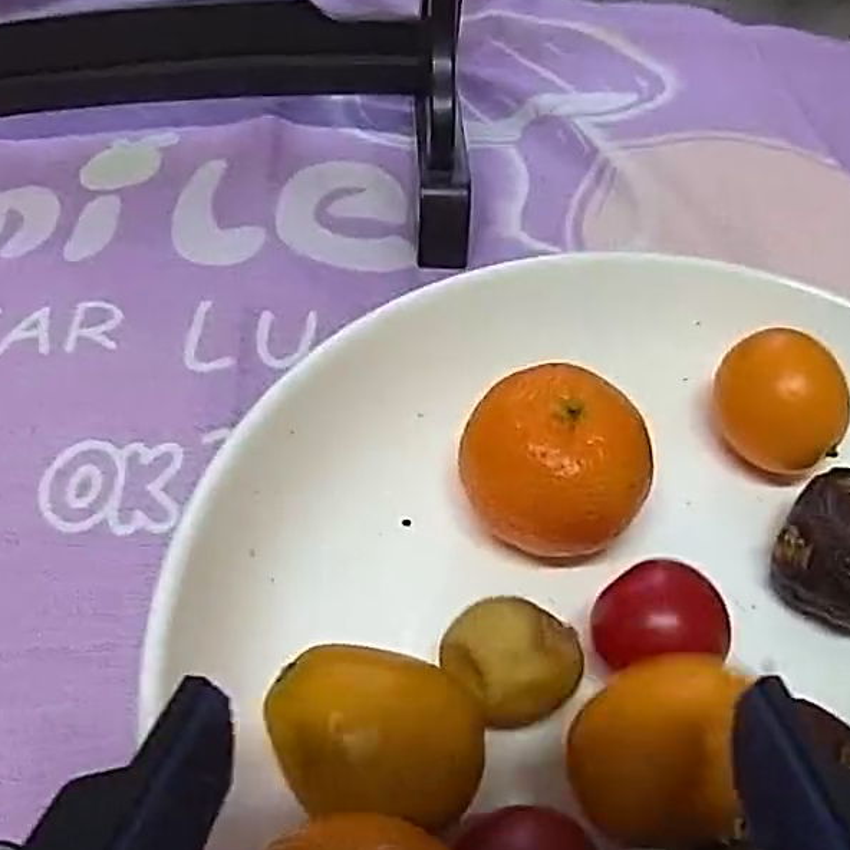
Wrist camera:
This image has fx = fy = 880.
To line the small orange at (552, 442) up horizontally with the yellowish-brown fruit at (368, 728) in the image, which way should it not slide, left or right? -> right
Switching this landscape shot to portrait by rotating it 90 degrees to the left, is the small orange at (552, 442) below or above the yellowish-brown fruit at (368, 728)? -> above
